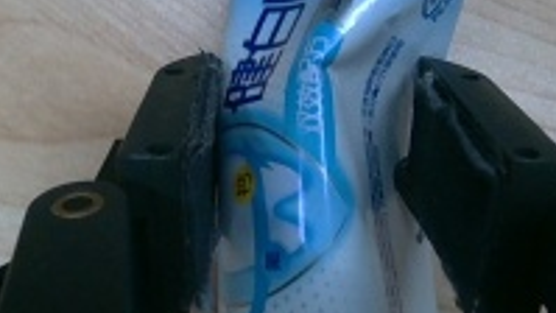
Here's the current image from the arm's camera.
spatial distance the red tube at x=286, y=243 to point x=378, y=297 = red tube not found
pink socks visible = nope
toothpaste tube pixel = x=347, y=99
